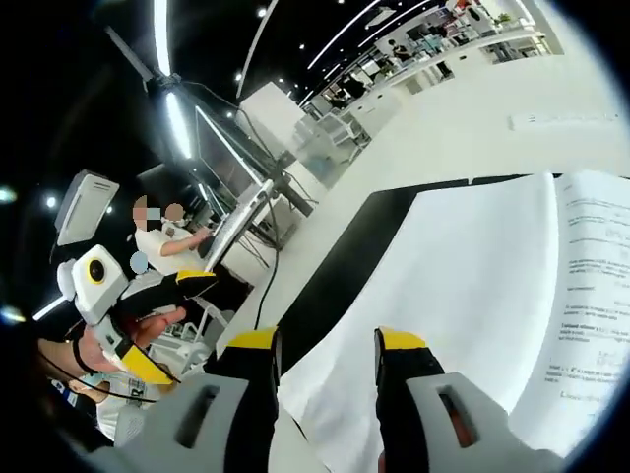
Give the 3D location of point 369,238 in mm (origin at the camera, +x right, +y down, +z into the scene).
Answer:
(63, -2, 274)

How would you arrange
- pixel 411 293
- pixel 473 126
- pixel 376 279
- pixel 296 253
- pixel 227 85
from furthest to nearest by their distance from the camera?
pixel 227 85 → pixel 296 253 → pixel 473 126 → pixel 376 279 → pixel 411 293

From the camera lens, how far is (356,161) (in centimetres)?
56.1

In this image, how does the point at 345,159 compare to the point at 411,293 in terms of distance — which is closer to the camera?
the point at 411,293

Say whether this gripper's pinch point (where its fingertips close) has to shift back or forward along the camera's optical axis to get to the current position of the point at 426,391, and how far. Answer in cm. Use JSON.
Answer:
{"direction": "back", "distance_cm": 7.6}

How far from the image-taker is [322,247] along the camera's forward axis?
35.5 centimetres

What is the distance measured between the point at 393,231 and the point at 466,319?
0.152 meters

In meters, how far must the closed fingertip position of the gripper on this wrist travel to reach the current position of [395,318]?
0.068

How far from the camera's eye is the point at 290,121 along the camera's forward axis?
3798mm

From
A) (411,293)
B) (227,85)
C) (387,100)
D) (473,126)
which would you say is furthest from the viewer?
(227,85)

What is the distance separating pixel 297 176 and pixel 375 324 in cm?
180.3

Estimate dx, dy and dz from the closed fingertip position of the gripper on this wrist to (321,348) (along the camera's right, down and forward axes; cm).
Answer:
(-0.5, 5.0, 7.1)

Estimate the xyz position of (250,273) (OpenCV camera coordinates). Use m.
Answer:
(-0.695, 0.314, 1.900)

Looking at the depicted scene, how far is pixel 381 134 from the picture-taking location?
58.4cm

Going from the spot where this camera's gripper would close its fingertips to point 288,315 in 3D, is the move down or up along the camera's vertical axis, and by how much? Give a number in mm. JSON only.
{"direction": "down", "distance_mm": 46}

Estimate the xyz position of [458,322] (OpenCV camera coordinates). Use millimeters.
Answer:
(95, 58, 116)

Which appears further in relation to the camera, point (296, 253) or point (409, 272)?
point (296, 253)

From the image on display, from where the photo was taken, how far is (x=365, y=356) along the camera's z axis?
15.5 cm

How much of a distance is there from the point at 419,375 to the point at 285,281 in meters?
0.325

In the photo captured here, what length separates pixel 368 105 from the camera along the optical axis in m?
2.110

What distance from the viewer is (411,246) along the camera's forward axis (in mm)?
205

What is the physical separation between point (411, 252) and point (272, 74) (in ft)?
16.492

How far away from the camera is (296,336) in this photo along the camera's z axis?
239mm

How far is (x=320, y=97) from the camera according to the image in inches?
154.37

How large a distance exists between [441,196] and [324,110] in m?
4.715

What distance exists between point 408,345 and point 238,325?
39.1cm

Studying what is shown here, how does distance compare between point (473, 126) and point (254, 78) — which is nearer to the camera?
point (473, 126)
